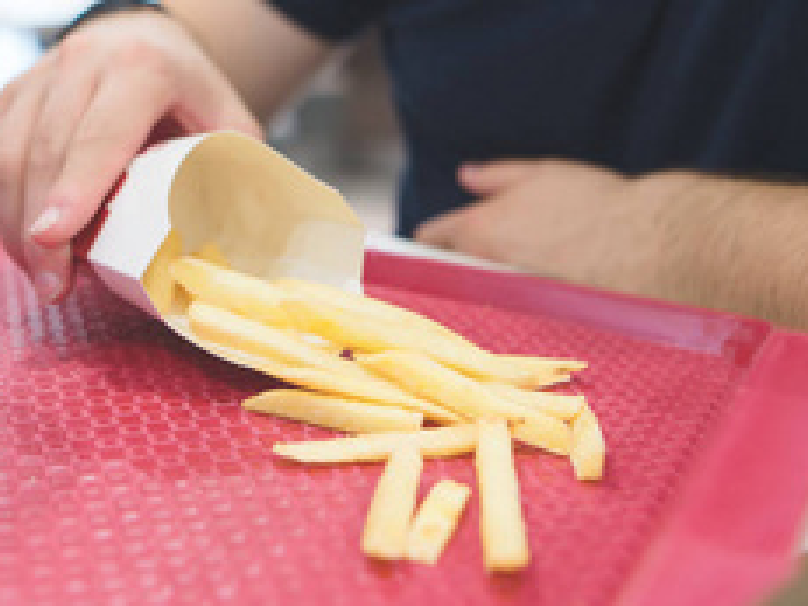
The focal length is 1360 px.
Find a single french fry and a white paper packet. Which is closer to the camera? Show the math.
Single french fry: at (383, 327), depth ≈ 39.1 cm
White paper packet: at (225, 222), depth ≈ 45.5 cm
Compare the depths: 39.1 < 45.5
Closer to the camera: single french fry
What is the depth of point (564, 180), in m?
0.595
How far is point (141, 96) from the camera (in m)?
0.463
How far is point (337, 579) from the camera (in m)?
0.297
